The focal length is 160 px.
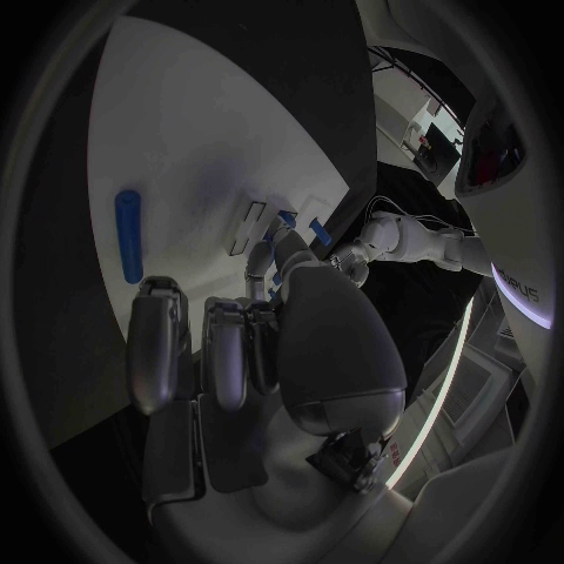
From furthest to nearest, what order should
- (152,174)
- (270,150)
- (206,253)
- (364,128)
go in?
(364,128)
(206,253)
(270,150)
(152,174)

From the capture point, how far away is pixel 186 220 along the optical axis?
10.2 centimetres

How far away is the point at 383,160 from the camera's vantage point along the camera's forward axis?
107.6cm

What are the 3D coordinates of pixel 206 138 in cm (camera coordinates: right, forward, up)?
(-4.2, 7.3, 6.7)

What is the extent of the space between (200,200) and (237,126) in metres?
0.05

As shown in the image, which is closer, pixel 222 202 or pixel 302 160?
pixel 222 202

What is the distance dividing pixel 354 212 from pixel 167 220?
584 millimetres

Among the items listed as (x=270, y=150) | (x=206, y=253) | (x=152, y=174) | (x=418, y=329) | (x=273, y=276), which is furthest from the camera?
(x=418, y=329)

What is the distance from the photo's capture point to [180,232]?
0.10m

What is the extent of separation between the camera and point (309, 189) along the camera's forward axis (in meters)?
0.20

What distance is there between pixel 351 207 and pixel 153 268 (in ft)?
1.68

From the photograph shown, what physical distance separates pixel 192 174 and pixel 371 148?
1.112 feet

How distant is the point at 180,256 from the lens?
12.0cm

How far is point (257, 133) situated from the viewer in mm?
94

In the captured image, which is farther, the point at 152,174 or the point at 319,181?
the point at 319,181

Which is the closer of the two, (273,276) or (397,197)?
(273,276)

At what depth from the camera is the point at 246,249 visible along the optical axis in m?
0.17

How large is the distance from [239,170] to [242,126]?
28 millimetres

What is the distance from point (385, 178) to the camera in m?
1.00

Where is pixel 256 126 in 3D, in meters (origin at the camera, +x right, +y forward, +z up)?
(-0.015, 0.090, 0.086)

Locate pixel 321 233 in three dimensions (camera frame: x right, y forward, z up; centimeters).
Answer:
(7.5, 26.5, 6.8)

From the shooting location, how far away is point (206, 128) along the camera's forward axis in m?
0.07

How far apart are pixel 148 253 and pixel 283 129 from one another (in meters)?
0.13
